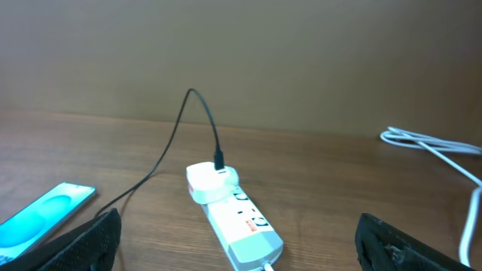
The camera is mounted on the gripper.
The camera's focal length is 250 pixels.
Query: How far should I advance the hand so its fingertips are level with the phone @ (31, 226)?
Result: about 16.0 centimeters
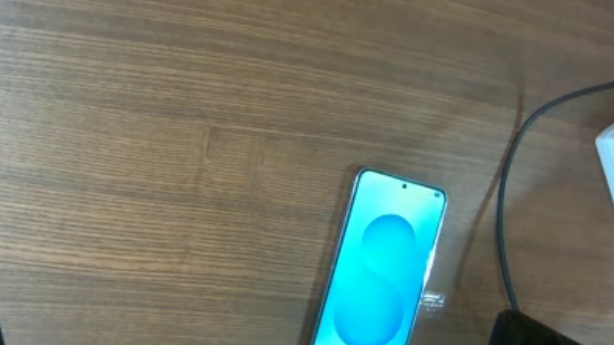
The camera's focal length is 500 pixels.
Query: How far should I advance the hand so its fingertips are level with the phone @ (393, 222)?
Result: about 21.7 centimeters
